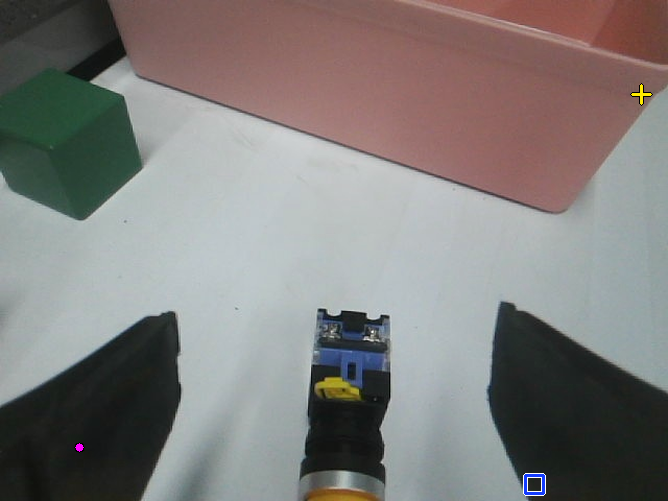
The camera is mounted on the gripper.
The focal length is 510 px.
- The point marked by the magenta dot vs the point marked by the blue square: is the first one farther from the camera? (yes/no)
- no
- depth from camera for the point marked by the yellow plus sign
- 0.223 metres
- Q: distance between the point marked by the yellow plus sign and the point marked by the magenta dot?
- 0.241 metres
